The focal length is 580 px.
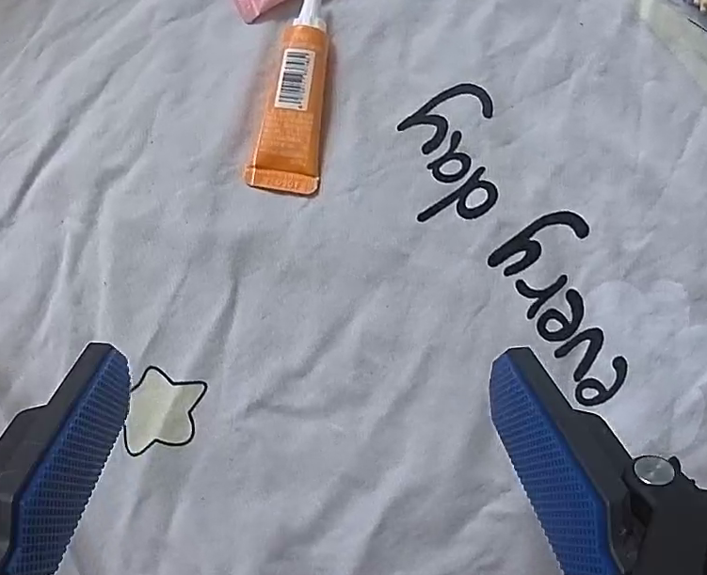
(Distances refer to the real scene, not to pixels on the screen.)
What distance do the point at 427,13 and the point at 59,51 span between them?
0.480 ft

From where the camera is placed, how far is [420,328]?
176mm

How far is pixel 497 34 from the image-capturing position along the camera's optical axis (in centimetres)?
18.9

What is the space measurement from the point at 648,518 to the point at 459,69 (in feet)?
0.523

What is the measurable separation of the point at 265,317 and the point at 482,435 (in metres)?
0.076

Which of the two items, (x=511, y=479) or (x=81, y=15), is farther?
(x=81, y=15)

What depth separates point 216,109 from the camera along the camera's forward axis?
7.44 inches

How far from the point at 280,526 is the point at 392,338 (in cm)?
6.8

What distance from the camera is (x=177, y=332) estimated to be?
0.179 meters

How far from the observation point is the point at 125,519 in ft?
0.559

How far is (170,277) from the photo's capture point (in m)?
0.182

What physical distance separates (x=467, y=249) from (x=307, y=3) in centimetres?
10.1

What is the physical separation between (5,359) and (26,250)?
0.041m

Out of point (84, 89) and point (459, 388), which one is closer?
point (459, 388)

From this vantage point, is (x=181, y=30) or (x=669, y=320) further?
(x=181, y=30)

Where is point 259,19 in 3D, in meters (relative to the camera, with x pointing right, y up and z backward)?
(-0.034, 0.098, -0.194)

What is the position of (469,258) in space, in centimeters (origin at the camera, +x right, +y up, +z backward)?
(3.6, 0.9, -17.8)

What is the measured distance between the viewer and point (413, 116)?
0.609 ft

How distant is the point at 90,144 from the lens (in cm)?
19.0

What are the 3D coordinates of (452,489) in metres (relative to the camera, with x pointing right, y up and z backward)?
(0.030, -0.062, -0.168)

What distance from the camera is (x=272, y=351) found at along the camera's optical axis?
0.581ft
